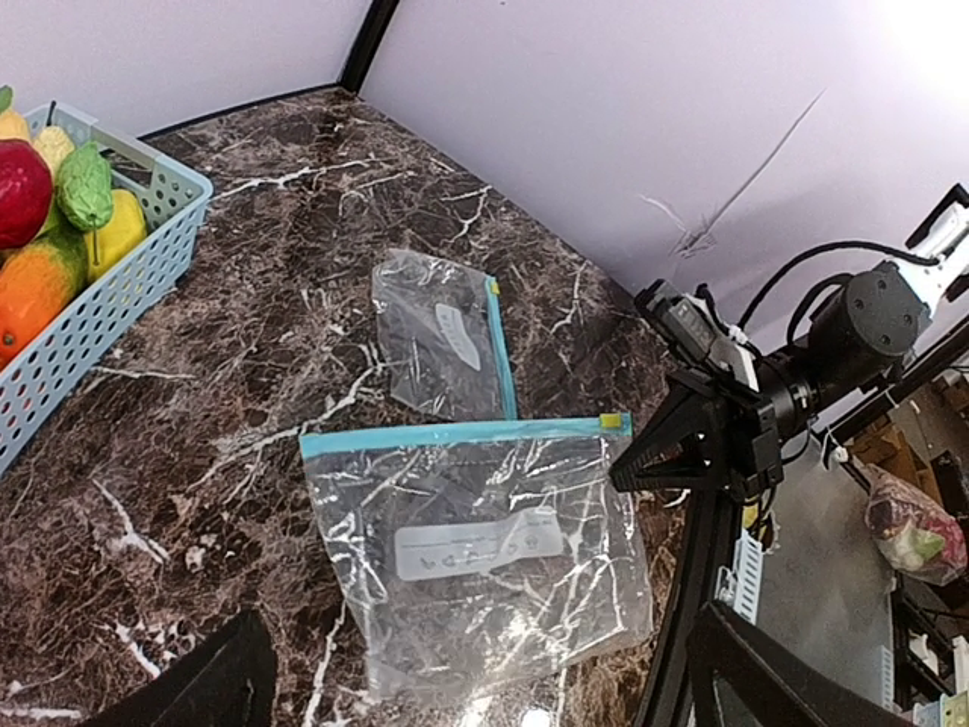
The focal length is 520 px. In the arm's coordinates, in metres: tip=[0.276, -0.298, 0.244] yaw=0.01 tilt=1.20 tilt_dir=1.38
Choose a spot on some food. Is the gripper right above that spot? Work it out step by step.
Food: pixel (126, 230)
Where the gripper would land: (300, 701)
Gap right in the image ~ -0.199 m
Gap up in the image ~ 0.261 m
Image right, in the arm's axes = (cos(yaw), sin(yaw)) = (cos(0.01), sin(0.01)) = (1.000, 0.010)
Image up, in the arm's axes = (-sin(yaw), cos(yaw)) = (-0.010, 1.000)
Move = gap right * image right + gap up * image up = -0.199 * (1.000, 0.010) + 0.261 * (-0.010, 1.000) = (-0.202, 0.259) m
Goal = tip + move = (0.276, -0.298) + (-0.202, 0.259) = (0.074, -0.039) m
Length of the move = sqrt((-0.202)**2 + 0.259**2) = 0.328 m
Lined up (within 0.02 m)? 0.328 >= 0.02, so no
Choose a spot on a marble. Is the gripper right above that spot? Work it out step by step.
Marble: pixel (156, 515)
Where the gripper would land: (300, 701)
Gap right in the image ~ -0.107 m
Gap up in the image ~ 0.093 m
Image right, in the arm's axes = (cos(yaw), sin(yaw)) = (cos(0.01), sin(0.01)) = (1.000, 0.010)
Image up, in the arm's axes = (-sin(yaw), cos(yaw)) = (-0.010, 1.000)
Move = gap right * image right + gap up * image up = -0.107 * (1.000, 0.010) + 0.093 * (-0.010, 1.000) = (-0.108, 0.092) m
Goal = tip + move = (0.276, -0.298) + (-0.108, 0.092) = (0.168, -0.206) m
Length of the move = sqrt((-0.108)**2 + 0.092**2) = 0.142 m
Lined up (within 0.02 m)? 0.142 >= 0.02, so no
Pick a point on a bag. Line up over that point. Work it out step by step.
Bag: pixel (482, 541)
Where the gripper would land: (300, 701)
Gap right in the image ~ 0.104 m
Gap up in the image ~ 0.116 m
Image right, in the arm's axes = (cos(yaw), sin(yaw)) = (cos(0.01), sin(0.01)) = (1.000, 0.010)
Image up, in the arm's axes = (-sin(yaw), cos(yaw)) = (-0.010, 1.000)
Move = gap right * image right + gap up * image up = 0.104 * (1.000, 0.010) + 0.116 * (-0.010, 1.000) = (0.103, 0.117) m
Goal = tip + move = (0.276, -0.298) + (0.103, 0.117) = (0.379, -0.181) m
Length of the move = sqrt(0.103**2 + 0.117**2) = 0.156 m
Lined up already (within 0.02 m)? 0.156 >= 0.02, so no
